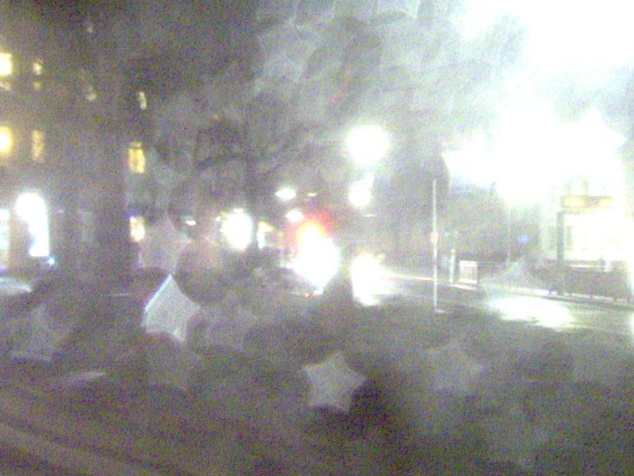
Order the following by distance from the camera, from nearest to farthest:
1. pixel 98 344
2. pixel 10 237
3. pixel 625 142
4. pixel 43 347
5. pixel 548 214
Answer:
pixel 43 347, pixel 98 344, pixel 10 237, pixel 625 142, pixel 548 214

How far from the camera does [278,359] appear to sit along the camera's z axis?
909 centimetres

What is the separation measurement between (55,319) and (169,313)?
2533 millimetres

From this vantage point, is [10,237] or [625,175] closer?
[10,237]

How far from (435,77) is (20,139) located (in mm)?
36685

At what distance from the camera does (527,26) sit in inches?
312

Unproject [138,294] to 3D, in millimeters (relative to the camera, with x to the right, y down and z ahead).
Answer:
(-2992, 908, 13927)

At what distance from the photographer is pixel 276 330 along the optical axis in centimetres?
994

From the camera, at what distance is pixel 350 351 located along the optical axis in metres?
6.66

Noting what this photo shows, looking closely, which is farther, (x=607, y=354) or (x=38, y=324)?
(x=38, y=324)

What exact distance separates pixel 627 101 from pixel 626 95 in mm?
1392

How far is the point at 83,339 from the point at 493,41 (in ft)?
16.2

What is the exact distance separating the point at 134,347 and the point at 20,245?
3437 centimetres

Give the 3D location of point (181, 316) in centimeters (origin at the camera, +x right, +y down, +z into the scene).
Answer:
(-180, 101, 1112)

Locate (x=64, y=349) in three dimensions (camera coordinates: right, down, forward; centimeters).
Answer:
(-269, 115, 884)

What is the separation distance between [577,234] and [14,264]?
40451 mm

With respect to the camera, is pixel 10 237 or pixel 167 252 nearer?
pixel 167 252

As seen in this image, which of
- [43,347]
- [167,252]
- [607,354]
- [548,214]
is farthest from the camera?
[548,214]

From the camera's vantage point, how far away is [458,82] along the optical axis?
7667 millimetres

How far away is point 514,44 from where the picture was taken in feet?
26.0

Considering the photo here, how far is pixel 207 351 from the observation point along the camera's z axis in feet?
28.2

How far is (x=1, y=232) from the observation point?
4719 cm

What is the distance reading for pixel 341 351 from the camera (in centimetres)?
671
